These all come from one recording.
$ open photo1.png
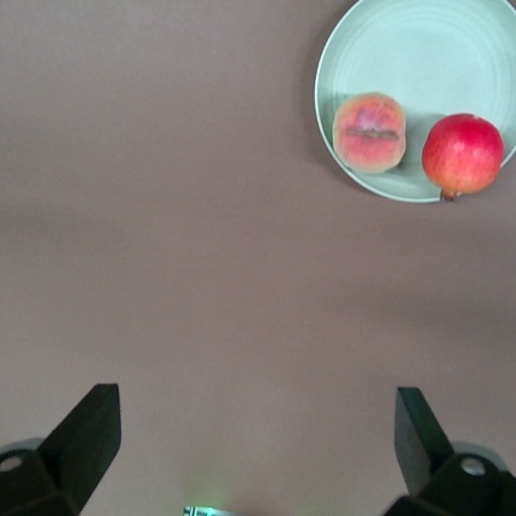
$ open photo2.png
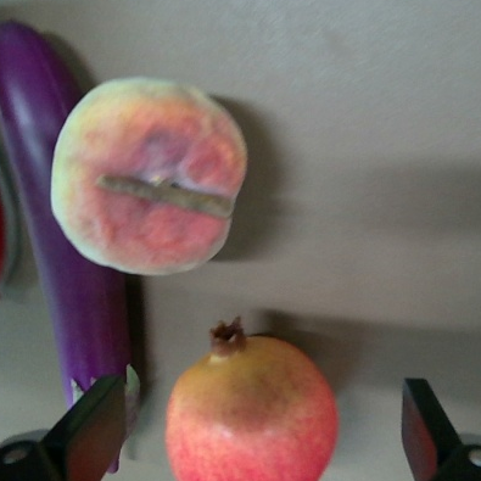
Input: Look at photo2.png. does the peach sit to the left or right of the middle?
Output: left
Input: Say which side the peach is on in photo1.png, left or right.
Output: right
